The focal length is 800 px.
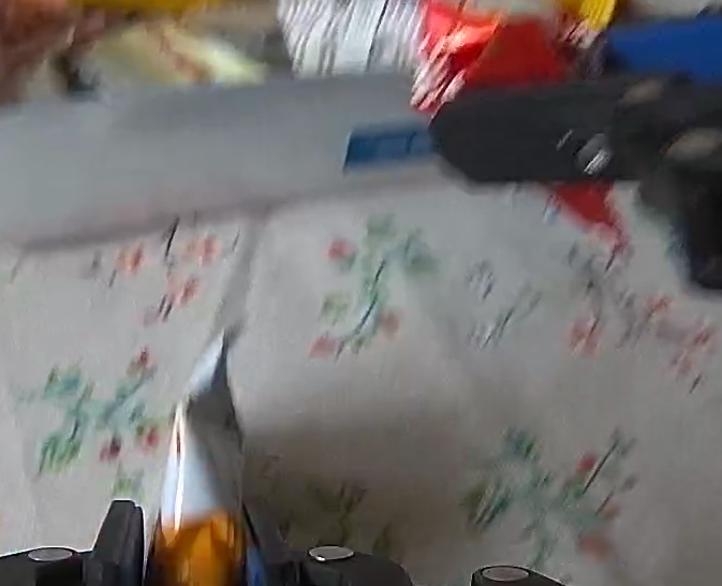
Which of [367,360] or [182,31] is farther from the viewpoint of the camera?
[182,31]

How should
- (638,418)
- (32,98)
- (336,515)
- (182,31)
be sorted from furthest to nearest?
(182,31), (32,98), (638,418), (336,515)

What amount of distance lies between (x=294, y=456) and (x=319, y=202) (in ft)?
0.288

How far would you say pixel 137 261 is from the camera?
0.722 ft

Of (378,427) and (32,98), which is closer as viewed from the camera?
(378,427)

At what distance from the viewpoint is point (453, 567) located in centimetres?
16.9

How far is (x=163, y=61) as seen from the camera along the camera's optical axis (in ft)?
0.838

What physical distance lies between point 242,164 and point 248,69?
0.170 feet

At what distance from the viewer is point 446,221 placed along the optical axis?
244 mm

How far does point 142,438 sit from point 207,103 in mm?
87

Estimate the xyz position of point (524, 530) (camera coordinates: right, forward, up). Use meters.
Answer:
(0.039, 0.176, -0.053)

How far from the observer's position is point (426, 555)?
17.0cm

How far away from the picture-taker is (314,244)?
23.1cm

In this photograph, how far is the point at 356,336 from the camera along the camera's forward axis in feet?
0.690

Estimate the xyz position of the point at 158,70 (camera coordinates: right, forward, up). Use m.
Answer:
(-0.064, 0.250, 0.074)

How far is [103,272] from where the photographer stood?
8.49 inches

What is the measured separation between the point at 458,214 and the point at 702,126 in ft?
0.500
